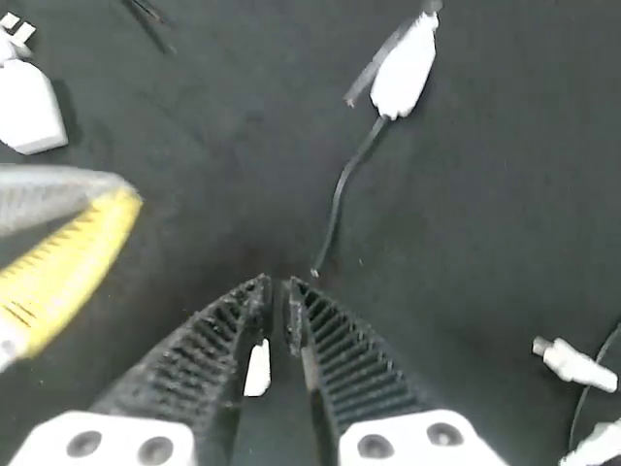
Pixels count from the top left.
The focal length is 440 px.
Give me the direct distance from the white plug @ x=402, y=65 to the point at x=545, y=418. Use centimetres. 24.3
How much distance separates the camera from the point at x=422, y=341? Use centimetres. 27.9
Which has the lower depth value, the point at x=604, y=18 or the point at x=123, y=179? point at x=123, y=179
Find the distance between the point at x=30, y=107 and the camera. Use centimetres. 27.2
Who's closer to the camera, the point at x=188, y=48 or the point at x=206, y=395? point at x=206, y=395
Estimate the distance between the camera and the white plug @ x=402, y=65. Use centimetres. 29.5
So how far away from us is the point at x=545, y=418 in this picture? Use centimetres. 27.5
